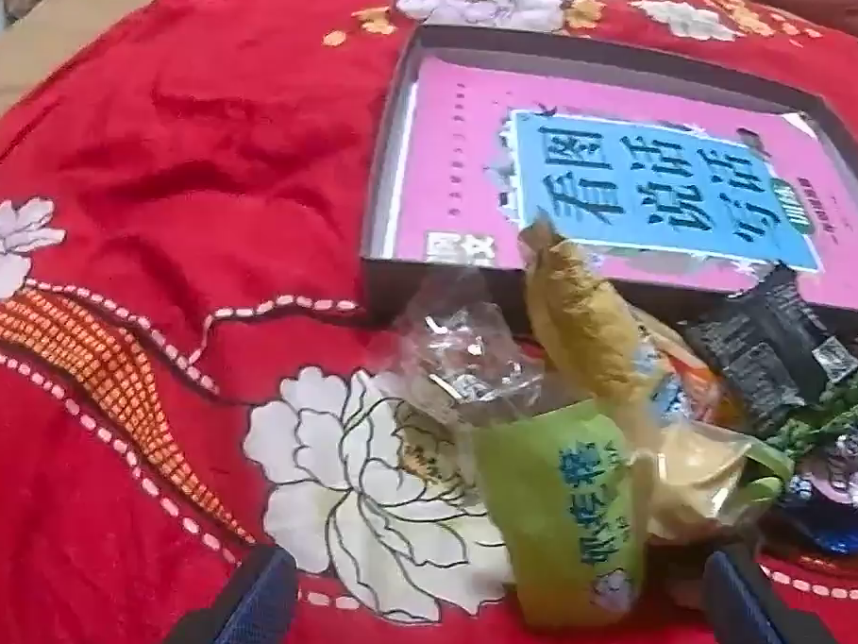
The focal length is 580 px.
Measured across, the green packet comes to 3.9 cm.
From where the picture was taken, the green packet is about 15.2 cm away.
